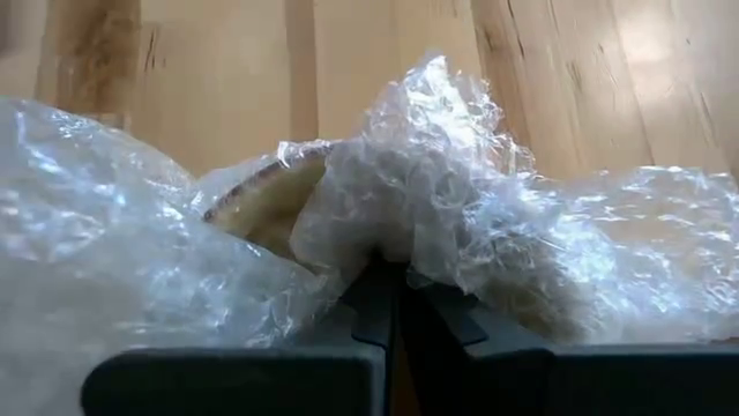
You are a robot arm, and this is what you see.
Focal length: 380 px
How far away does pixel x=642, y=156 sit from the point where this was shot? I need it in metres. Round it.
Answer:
0.17 metres
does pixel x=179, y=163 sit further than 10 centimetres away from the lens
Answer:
Yes
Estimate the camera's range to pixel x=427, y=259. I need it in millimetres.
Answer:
92 millimetres
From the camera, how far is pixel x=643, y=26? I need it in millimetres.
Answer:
176 millimetres
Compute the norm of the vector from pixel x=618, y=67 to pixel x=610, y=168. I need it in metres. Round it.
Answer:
0.05 metres
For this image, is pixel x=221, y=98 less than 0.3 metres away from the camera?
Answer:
Yes
